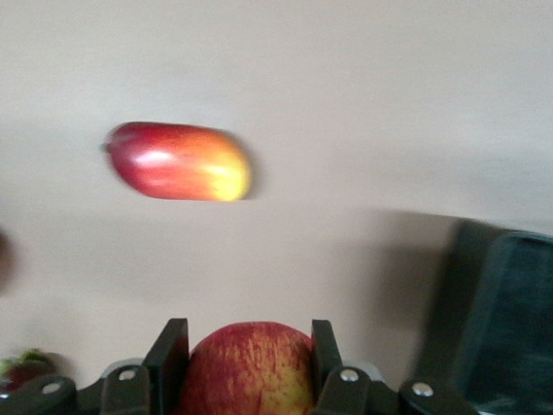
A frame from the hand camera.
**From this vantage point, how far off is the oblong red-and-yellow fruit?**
~31.5 cm

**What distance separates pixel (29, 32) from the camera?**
~35.9 cm

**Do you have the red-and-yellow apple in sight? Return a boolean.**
True

